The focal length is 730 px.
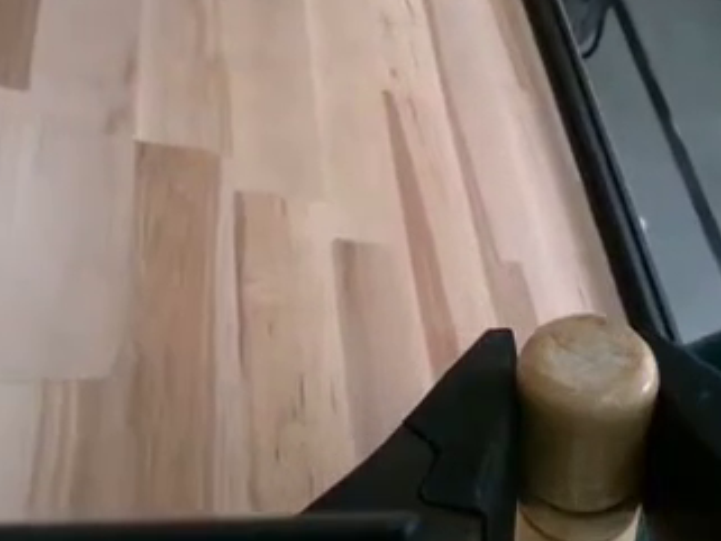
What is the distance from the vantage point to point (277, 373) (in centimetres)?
33.1

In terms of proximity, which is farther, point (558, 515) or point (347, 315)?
point (347, 315)

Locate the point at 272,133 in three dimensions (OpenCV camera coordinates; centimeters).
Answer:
(-4.4, -7.2, 39.6)

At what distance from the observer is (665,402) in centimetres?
7.7

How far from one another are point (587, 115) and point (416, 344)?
236mm

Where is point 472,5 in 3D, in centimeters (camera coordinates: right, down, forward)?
(8.4, -19.8, 52.9)

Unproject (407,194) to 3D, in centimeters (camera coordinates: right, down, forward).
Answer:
(2.8, -4.3, 41.2)

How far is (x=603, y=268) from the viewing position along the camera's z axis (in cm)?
44.1

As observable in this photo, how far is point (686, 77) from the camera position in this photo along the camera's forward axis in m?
2.33

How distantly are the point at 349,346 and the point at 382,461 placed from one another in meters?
0.28

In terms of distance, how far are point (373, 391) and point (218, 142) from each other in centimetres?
14.7

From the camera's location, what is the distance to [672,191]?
1.96 meters

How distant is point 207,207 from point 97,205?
4.6 cm

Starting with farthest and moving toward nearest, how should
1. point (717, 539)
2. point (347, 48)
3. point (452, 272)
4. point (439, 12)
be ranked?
1. point (439, 12)
2. point (347, 48)
3. point (452, 272)
4. point (717, 539)

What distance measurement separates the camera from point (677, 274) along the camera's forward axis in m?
1.80

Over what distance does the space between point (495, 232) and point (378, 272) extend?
8.6cm

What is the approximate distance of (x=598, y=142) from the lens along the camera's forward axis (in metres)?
0.48

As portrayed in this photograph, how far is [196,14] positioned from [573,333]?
381 millimetres

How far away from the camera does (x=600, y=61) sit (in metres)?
2.16

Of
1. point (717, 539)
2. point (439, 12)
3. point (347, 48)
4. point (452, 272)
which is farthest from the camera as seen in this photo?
point (439, 12)

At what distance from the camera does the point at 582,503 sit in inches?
3.42

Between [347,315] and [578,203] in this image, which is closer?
[347,315]

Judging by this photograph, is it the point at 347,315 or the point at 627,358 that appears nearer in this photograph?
the point at 627,358
